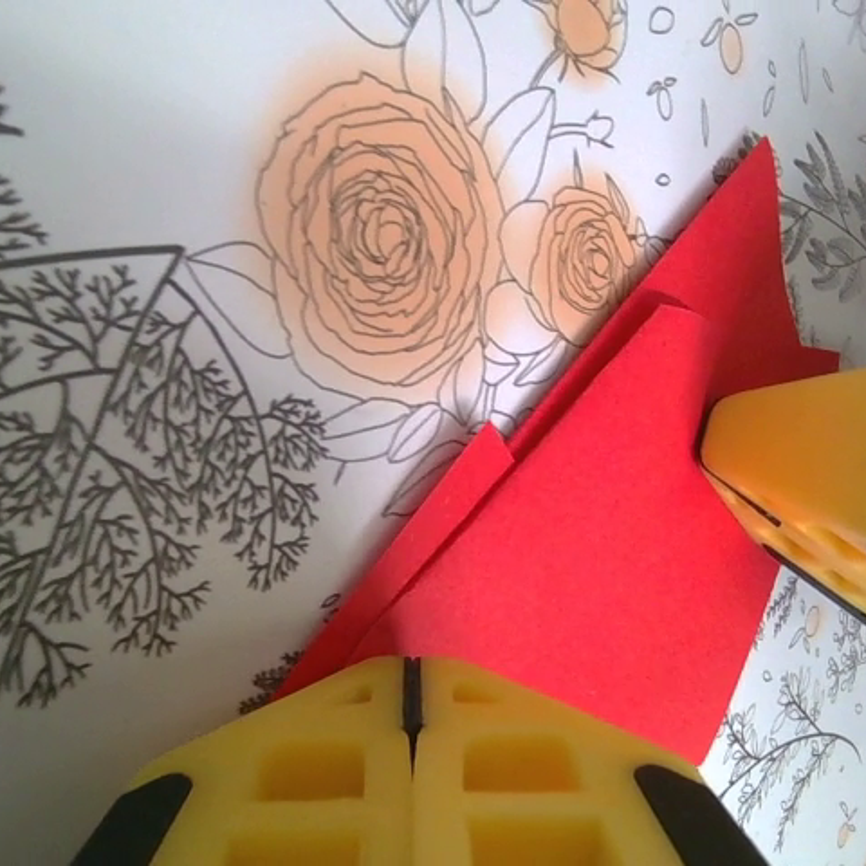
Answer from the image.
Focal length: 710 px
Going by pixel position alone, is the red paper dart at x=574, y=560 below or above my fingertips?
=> Above.
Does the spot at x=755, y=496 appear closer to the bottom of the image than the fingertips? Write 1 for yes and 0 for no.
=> 0.
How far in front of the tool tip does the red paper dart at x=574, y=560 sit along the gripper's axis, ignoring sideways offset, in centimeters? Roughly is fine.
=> 3 cm.
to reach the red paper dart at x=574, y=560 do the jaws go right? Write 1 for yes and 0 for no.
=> 1
